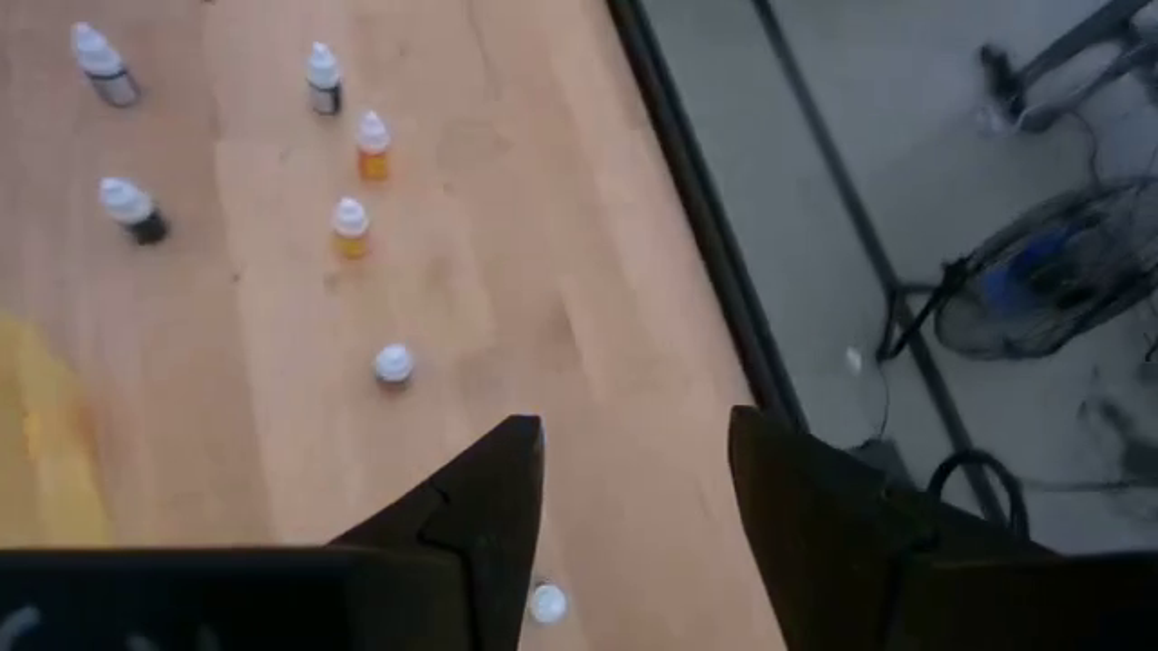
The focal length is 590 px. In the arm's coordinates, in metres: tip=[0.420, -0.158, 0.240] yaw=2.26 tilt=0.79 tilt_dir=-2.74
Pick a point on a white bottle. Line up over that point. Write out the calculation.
White bottle: pixel (391, 362)
Spot straight below the gripper: (479, 521)
Gap right in the image ≈ -0.055 m
Gap up in the image ≈ 0.074 m
Image right, in the arm's axes = (cos(yaw), sin(yaw)) = (cos(2.26), sin(2.26)) = (-0.636, 0.772)
Image up, in the arm's axes = (-sin(yaw), cos(yaw)) = (-0.772, -0.636)
Move = gap right × image right + gap up × image up = -0.055 × (-0.636, 0.772) + 0.074 × (-0.772, -0.636) = (-0.022, -0.090) m
Target = tip + move = (0.420, -0.158) + (-0.022, -0.090) = (0.398, -0.248) m
Distance to move = √((-0.022)² + (-0.090)²) = 0.093 m
Lined up already (within 0.02 m)? 0.093 ≥ 0.02, so no
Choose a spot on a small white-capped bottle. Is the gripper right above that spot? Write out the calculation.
Small white-capped bottle: pixel (322, 73)
Spot straight below the gripper: (479, 521)
Gap right in the image ≈ -0.119 m
Gap up in the image ≈ 0.253 m
Image right, in the arm's axes = (cos(yaw), sin(yaw)) = (cos(2.26), sin(2.26)) = (-0.636, 0.772)
Image up, in the arm's axes = (-sin(yaw), cos(yaw)) = (-0.772, -0.636)
Move = gap right × image right + gap up × image up = -0.119 × (-0.636, 0.772) + 0.253 × (-0.772, -0.636) = (-0.120, -0.253) m
Target = tip + move = (0.420, -0.158) + (-0.120, -0.253) = (0.300, -0.411) m
Distance to move = √((-0.120)² + (-0.253)²) = 0.280 m
Lined up (within 0.02 m)? 0.280 ≥ 0.02, so no
